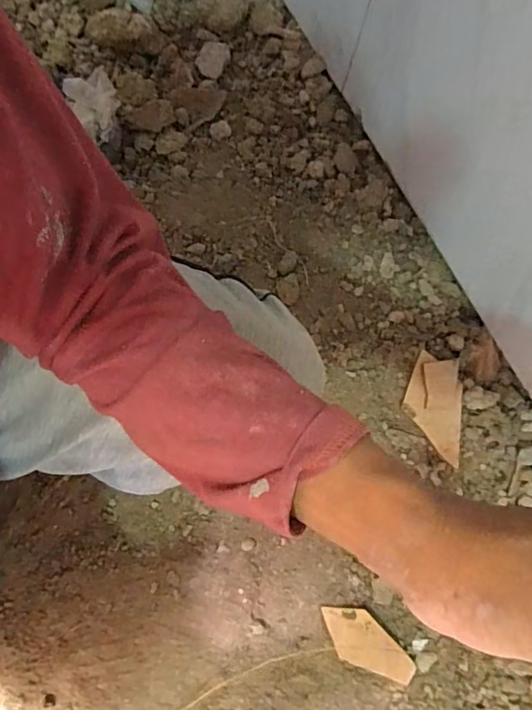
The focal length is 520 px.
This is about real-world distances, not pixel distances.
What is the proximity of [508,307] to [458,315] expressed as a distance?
3.32 inches

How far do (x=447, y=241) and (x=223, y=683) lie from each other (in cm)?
60.3

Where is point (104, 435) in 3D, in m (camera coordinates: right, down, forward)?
(-0.117, 0.057, 0.360)

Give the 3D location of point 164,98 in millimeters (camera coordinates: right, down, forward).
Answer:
(-155, -374, 758)

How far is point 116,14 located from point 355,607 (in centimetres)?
90.5

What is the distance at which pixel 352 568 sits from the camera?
24.63 inches

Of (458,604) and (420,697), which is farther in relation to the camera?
(420,697)

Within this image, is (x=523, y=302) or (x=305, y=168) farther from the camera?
(x=305, y=168)

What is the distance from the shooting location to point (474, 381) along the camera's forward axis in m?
0.698

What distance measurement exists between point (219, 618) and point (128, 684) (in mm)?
121

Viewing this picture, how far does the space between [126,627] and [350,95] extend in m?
0.757

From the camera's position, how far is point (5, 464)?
412 millimetres

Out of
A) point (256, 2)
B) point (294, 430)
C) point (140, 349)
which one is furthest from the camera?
point (256, 2)

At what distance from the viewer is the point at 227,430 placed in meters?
0.251

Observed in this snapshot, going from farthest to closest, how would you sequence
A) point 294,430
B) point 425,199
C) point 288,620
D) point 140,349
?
point 425,199 → point 288,620 → point 140,349 → point 294,430

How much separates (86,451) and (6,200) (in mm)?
214

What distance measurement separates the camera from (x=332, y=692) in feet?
1.914

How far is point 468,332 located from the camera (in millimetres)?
715

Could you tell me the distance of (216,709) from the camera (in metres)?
0.574

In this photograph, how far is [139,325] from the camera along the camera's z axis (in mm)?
270

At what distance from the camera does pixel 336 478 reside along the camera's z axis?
236 millimetres

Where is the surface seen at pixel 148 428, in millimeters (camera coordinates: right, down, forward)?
(-66, 41, 280)
